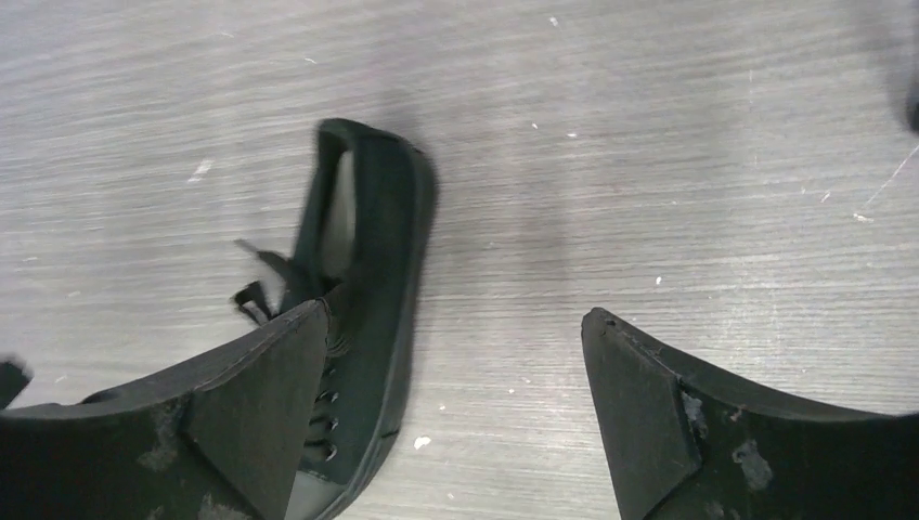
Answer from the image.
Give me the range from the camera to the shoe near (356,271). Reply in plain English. Measured from the camera, the shoe near (356,271) is 24.9 centimetres away.
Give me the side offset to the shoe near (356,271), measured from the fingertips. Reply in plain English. The side-to-side move that centers the gripper on the shoe near (356,271) is 5.4 centimetres to the left.
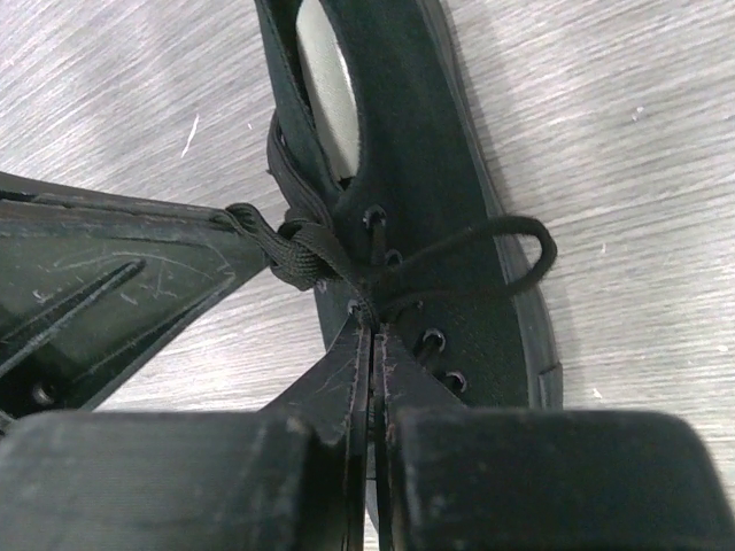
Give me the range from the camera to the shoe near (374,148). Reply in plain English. Measured from the camera, the shoe near (374,148) is 15.6 centimetres away.
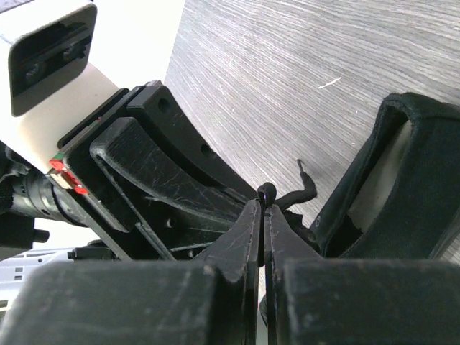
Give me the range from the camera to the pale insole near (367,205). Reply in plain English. Measured from the camera, the pale insole near (367,205) is 17.1 centimetres away.
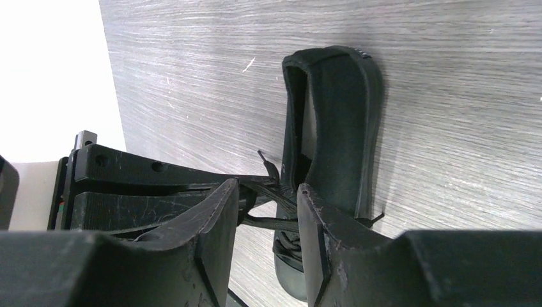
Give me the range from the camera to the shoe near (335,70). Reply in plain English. Measured from the camera, the shoe near (335,70) is 17.3 centimetres away.
